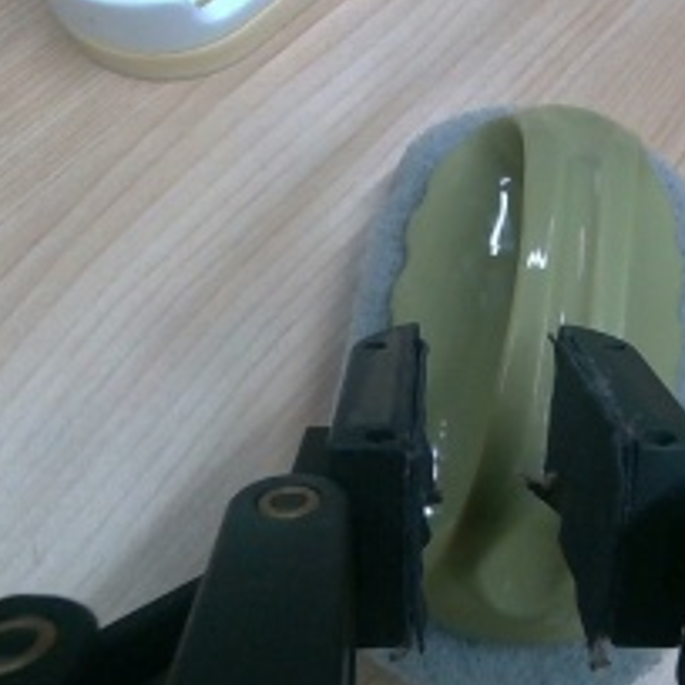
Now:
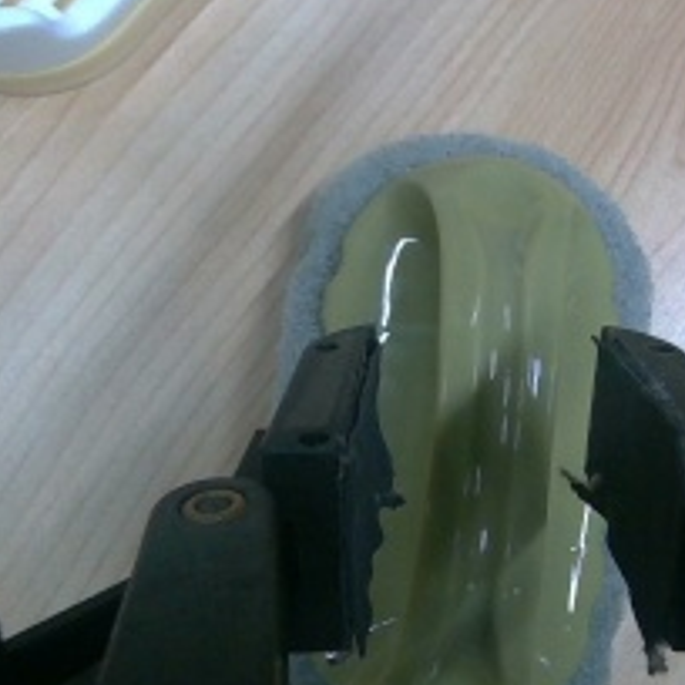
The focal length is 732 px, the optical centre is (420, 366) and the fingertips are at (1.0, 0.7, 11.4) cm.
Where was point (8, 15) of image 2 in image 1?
out of view
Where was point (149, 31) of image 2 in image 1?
[268, 38]
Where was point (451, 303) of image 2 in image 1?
[531, 224]
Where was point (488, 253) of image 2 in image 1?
[568, 172]
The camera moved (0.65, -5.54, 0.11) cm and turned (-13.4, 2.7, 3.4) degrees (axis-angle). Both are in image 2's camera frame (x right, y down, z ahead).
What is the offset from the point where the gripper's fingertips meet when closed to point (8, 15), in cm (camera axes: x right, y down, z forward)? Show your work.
Match in image 1: out of view, so can't triangulate
Depth by eye ≈ 15.2 cm
Right of the camera ≈ -8.7 cm
Down from the camera ≈ -7.4 cm
Offset = (right, down, depth) − fingertips = (-8.7, -7.4, 15.2) − (1.0, 0.7, 11.4) = (-9.7, -8.1, 3.8) cm
Between the fingers? no
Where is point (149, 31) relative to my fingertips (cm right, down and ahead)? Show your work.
Match in image 1: (268, 38)
Lens distortion: small
With the camera's turn undone = (268, 38) rotated by (13.4, -2.7, -3.4) degrees = (178, -189)
Shift in y = -189 − 31 = -220 px
Pixels from centre = -189 − 366 = -555 px
Depth = (focal length × move down − pixels from centre × move ahead) ÷ shift = (732 × (-5.54) − (-555) × 0.11) ÷ (-220) = (-4055.28 − (-61.05)) ÷ (-220) = -3994.23 ÷ (-220) = 18.2 cm
Right of the camera = (x − centre x) × depth ÷ focal length = (149 − 420) × 18.2 ÷ 732 = -6.7 cm
Down from the camera = (y − centre y) × depth ÷ focal length = (31 − 366) × 18.2 ÷ 732 = -8.3 cm
Offset = (right, down, depth) − fingertips = (-6.7, -8.3, 18.2) − (1.0, 0.7, 11.4) = (-7.7, -9.0, 6.8) cm
Between the fingers? no
